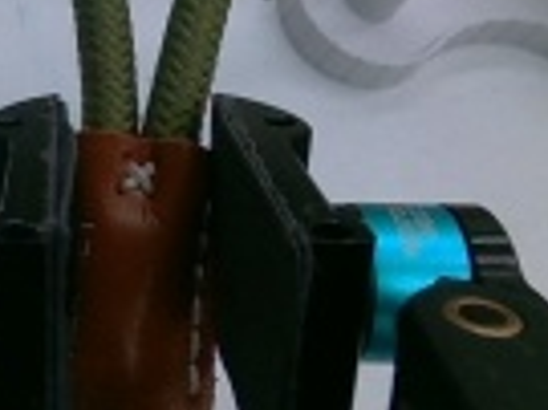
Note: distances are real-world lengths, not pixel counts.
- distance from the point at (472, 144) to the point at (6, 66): 7 inches
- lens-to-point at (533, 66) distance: 14 inches
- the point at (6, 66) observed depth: 11 inches
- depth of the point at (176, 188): 4 inches
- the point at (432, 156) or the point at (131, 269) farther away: The point at (432, 156)
